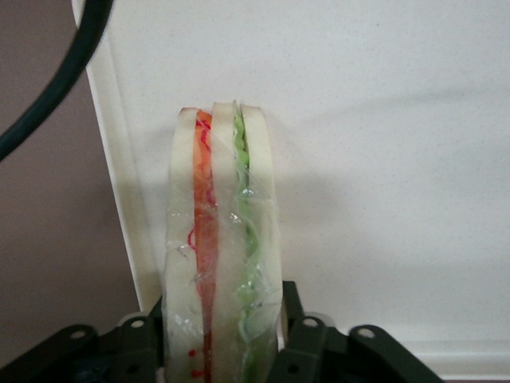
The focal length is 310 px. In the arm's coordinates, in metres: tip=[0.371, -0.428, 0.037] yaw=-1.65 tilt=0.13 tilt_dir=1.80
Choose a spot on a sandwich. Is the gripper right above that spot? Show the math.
Sandwich: at (221, 295)
Where the gripper would land: (234, 294)
Gap right in the picture: about 0.004 m
Gap up in the picture: about 0.022 m
Picture right, in the arm's axes = (cos(yaw), sin(yaw)) = (cos(-1.65), sin(-1.65)) = (-0.079, -0.997)
Picture up, in the arm's axes = (-sin(yaw), cos(yaw)) = (0.997, -0.079)
Move = gap right * picture right + gap up * picture up = 0.004 * (-0.079, -0.997) + 0.022 * (0.997, -0.079) = (0.022, -0.006) m
Target = tip + move = (0.371, -0.428) + (0.022, -0.006) = (0.393, -0.434) m
Length of the move = sqrt(0.022^2 + (-0.006)^2) = 0.023 m
Lined up (within 0.02 m)? 0.023 >= 0.02, so no
